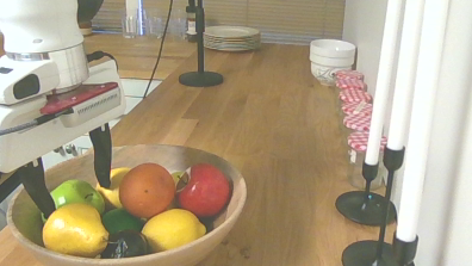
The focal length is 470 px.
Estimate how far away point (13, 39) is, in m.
0.523
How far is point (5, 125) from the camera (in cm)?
51.1
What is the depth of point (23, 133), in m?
0.535
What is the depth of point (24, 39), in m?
0.520
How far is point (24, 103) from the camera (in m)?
0.521
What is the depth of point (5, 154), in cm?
51.9
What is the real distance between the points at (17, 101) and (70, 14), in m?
0.115
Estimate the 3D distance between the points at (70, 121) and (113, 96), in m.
0.075
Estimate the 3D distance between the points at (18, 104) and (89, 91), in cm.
10.9
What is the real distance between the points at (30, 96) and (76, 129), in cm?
8.8
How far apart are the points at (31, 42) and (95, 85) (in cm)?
11.6
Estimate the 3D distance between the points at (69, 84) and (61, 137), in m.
0.075
